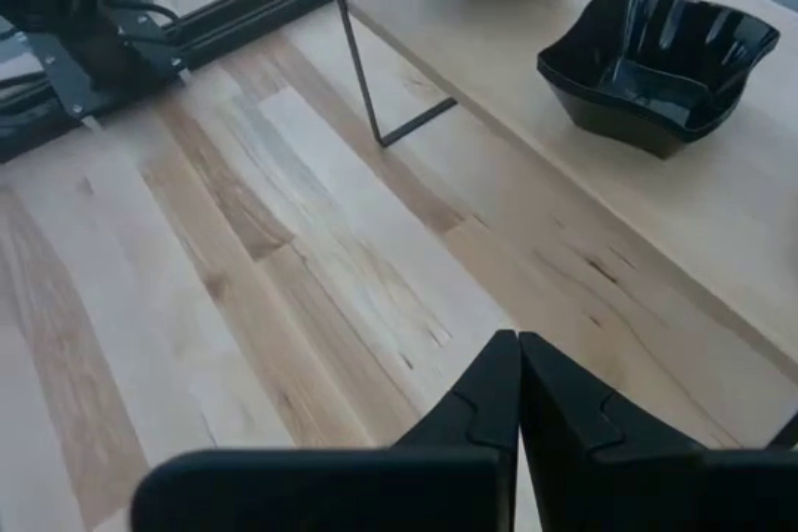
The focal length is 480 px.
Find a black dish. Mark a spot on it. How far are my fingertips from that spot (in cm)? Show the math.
Where the fingertips would meet: pixel (518, 349), depth ≈ 10.9 cm
Black dish: pixel (646, 67), depth ≈ 26.8 cm
Ahead = object depth - fingertip depth = 26.8 - 10.9 = 15.9 cm
Right of the fingertips ≈ 8.7 cm
Down from the fingertips ≈ -13.0 cm
Total distance = √(ahead² + right² + down²) = √(15.9² + 8.7² + (-13.0)²) = 22.3 cm
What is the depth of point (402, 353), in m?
0.358
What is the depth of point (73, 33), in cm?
46.5
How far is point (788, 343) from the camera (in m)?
0.196
